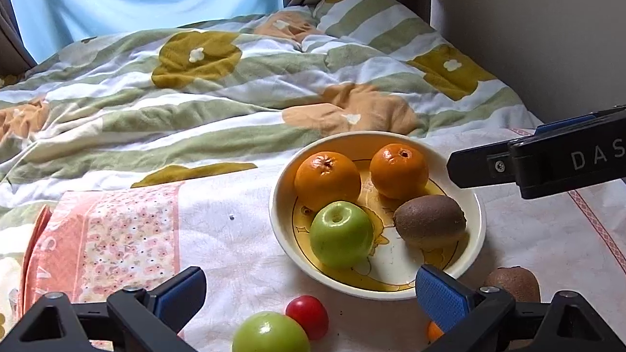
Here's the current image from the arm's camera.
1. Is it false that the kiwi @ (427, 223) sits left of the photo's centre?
yes
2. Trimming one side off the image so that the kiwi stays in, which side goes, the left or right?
left
